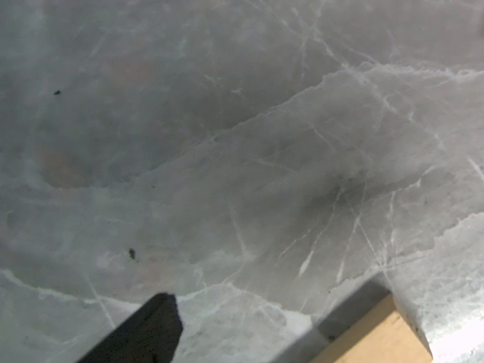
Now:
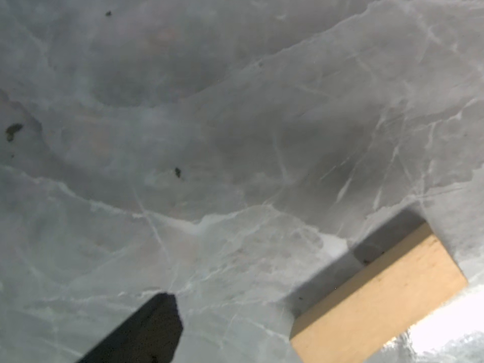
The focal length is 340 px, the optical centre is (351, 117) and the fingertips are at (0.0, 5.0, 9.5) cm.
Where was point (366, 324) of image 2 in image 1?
out of view
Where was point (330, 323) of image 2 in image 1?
out of view
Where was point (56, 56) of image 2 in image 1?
[1, 138]
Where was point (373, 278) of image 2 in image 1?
[337, 359]
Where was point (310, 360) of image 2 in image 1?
out of view
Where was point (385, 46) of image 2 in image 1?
[342, 117]
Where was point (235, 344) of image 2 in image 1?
out of view
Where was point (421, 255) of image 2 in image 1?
[384, 334]
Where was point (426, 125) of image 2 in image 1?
[386, 194]
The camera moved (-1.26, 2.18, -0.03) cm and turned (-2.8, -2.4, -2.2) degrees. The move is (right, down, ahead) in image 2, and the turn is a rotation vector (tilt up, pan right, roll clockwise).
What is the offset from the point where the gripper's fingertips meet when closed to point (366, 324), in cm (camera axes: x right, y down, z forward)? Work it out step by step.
Same point in image 1: out of view, so can't triangulate
Estimated depth ~ 14.2 cm
Right of the camera ~ 0.7 cm
Down from the camera ~ 8.1 cm
Offset = (right, down, depth) - fingertips = (0.7, 8.1, 14.2) - (0.0, 5.0, 9.5) = (0.7, 3.1, 4.7) cm
Is that point where the fingertips would close? no
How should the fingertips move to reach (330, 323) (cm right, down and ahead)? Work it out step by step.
Same point in image 1: out of view, so can't triangulate
Estimated depth ~ 14.3 cm
Right of the camera ~ -0.9 cm
Down from the camera ~ 8.1 cm
Offset = (right, down, depth) - fingertips = (-0.9, 8.1, 14.3) - (0.0, 5.0, 9.5) = (-0.9, 3.1, 4.8) cm
Is that point where the fingertips would close? no
